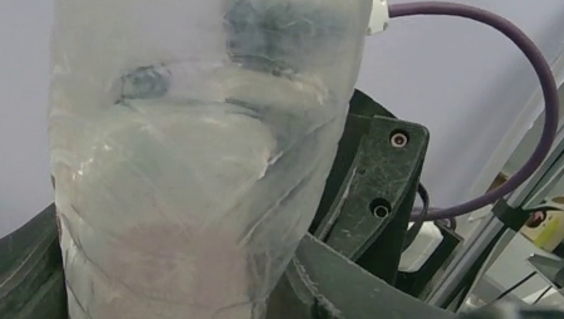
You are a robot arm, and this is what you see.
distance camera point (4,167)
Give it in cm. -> 74.4 cm
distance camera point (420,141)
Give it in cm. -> 22.4 cm
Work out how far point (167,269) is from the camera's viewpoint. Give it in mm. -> 87 mm
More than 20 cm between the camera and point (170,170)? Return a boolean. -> false
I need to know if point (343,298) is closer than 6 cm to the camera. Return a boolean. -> false
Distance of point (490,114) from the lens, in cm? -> 82.4 cm
